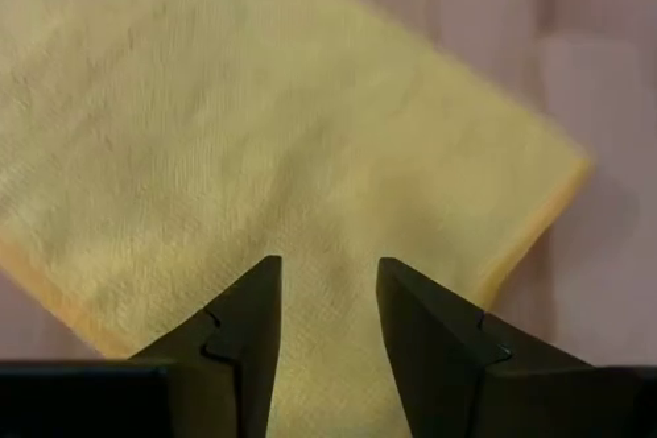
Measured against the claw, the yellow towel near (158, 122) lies left.
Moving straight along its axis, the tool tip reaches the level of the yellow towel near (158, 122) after 0.052 meters.
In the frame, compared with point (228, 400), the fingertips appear higher.
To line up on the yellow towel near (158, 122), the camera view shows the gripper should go up.
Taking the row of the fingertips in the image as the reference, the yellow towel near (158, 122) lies above it.
